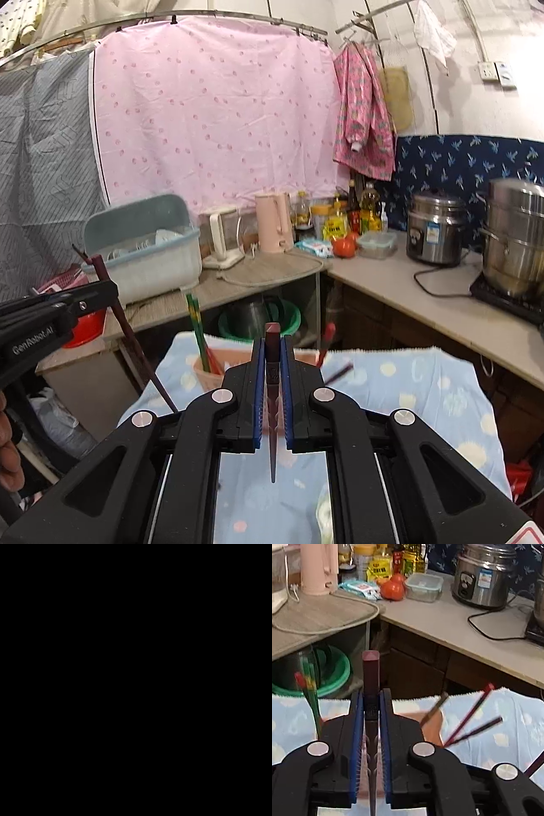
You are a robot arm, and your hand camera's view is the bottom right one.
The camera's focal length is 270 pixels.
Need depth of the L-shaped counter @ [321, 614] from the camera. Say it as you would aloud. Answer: Thirty-two inches.
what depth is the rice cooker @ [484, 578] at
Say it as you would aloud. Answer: Thirty-seven inches.
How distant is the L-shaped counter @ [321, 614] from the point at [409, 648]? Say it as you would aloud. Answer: Sixteen inches.
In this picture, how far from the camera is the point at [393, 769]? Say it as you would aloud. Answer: Three inches.
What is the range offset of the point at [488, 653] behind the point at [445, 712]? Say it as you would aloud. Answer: Eight inches.
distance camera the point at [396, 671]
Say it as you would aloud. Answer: Forty-seven inches.
